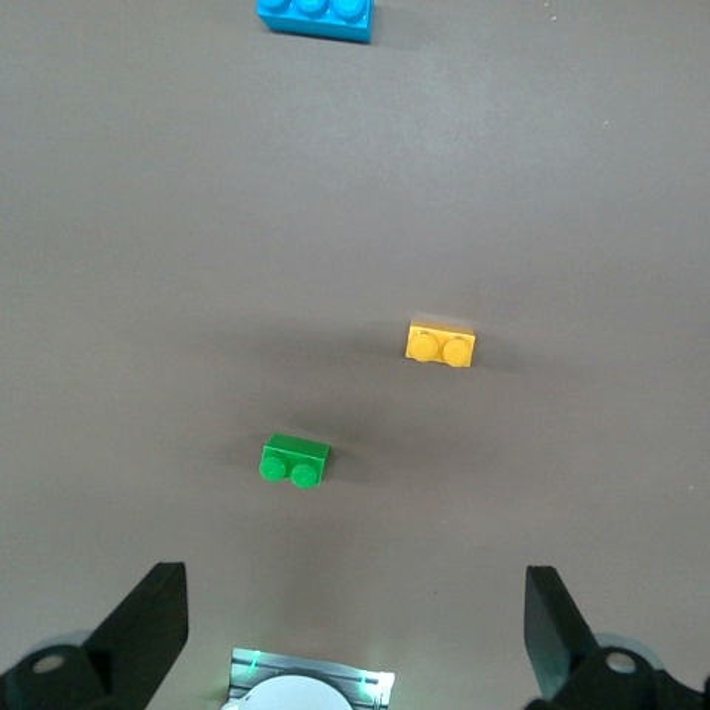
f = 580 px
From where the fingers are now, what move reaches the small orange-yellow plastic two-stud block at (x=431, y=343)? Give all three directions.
Right: 0.04 m, then up: 0.05 m, then forward: 0.39 m.
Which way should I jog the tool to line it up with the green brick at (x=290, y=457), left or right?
Left.
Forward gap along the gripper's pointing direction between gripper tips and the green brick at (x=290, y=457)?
0.42 m.
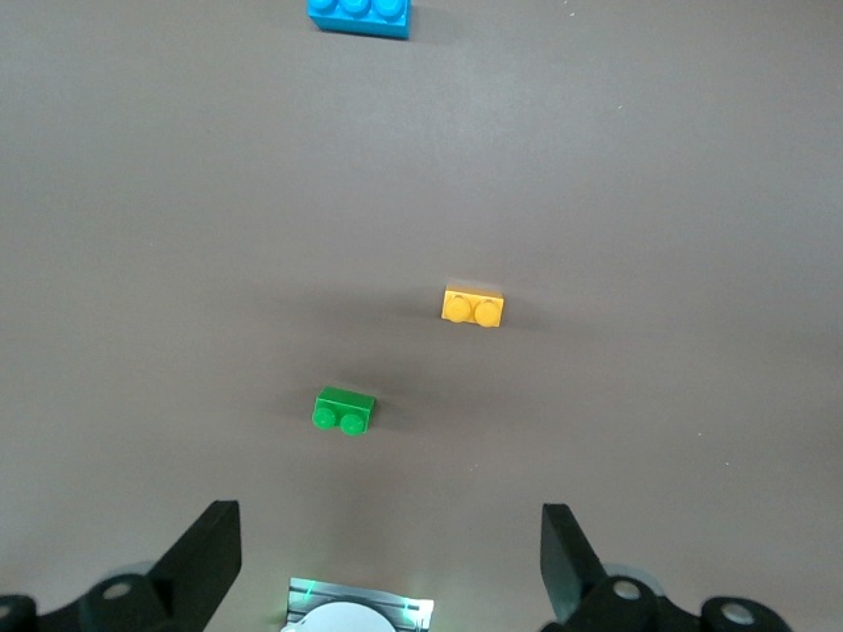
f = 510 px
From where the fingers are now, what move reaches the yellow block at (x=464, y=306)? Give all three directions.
Right: 0.05 m, then up: 0.05 m, then forward: 0.38 m.
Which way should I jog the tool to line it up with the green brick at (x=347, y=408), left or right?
Left.
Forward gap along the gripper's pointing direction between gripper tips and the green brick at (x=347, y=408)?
0.42 m.
